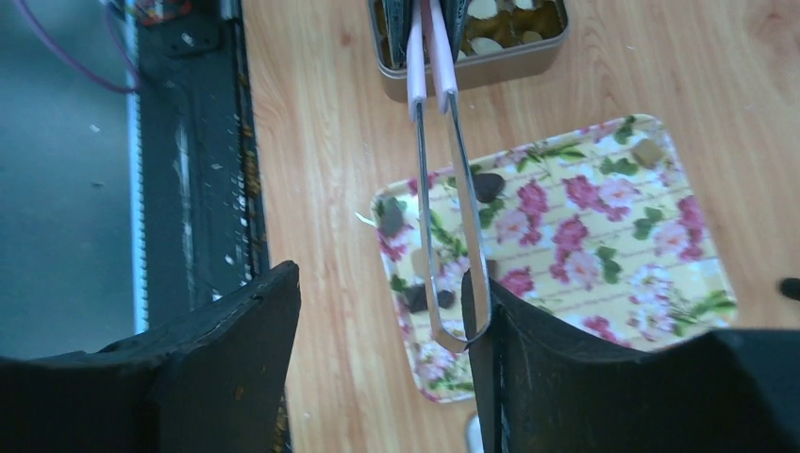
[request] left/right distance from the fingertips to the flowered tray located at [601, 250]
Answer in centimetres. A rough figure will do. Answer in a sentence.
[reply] The left/right gap between the gripper fingers and the flowered tray located at [601, 250] measures 20 centimetres to the right.
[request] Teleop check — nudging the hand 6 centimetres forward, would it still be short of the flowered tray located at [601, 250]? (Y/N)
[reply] Y
